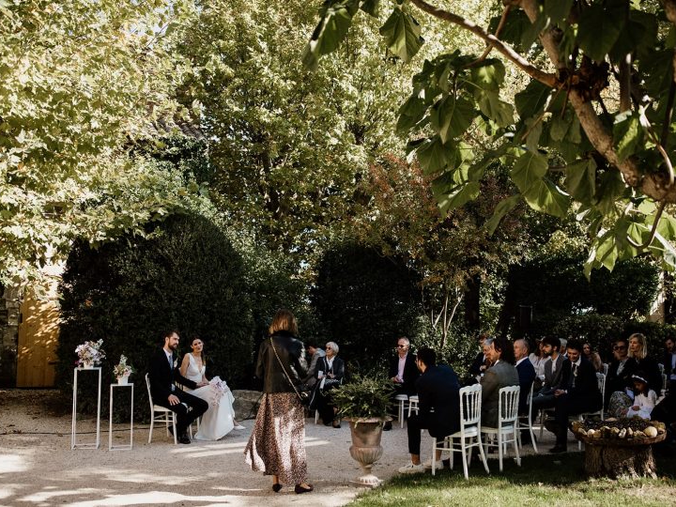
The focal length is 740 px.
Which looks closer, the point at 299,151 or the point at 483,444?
the point at 483,444

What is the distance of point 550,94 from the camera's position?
166 inches

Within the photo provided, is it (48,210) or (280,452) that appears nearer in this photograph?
(280,452)

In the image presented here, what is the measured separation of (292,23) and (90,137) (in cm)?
1510

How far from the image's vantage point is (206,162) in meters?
21.1

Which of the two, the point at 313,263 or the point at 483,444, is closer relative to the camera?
the point at 483,444

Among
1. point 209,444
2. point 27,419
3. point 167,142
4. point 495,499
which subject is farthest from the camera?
point 167,142

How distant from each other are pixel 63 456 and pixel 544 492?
6.49 metres

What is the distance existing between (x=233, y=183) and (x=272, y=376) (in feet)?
53.3

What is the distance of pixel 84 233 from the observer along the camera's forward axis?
36.4 feet

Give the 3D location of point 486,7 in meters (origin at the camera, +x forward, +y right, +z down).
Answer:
(23.64, 4.77, -7.86)

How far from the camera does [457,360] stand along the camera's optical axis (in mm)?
17219

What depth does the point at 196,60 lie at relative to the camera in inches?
922

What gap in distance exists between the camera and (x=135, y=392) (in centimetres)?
1338

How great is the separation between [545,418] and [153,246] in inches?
299

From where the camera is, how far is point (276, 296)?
643 inches

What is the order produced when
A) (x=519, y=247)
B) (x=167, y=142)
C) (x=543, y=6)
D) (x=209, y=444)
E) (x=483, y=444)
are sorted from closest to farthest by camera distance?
1. (x=543, y=6)
2. (x=483, y=444)
3. (x=209, y=444)
4. (x=519, y=247)
5. (x=167, y=142)

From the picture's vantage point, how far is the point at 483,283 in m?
19.3

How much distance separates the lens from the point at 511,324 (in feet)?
71.4

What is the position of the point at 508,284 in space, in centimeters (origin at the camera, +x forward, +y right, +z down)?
(2122, 490, 88)

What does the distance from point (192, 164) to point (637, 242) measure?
17.0 metres

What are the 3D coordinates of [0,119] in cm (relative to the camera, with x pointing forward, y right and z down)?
(941, -430, -171)

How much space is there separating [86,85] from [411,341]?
33.0ft
